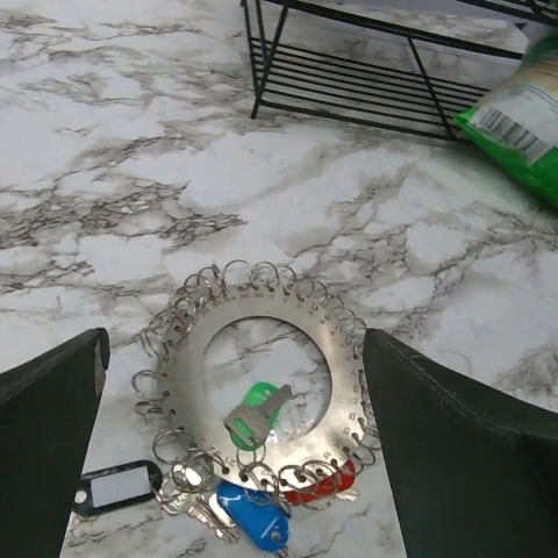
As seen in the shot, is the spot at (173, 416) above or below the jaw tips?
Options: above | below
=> below
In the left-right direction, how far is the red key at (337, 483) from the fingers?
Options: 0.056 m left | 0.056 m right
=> 0.056 m right
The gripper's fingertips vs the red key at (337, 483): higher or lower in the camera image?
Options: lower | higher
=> higher
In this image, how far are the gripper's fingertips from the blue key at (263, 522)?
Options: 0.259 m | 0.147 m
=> 0.147 m
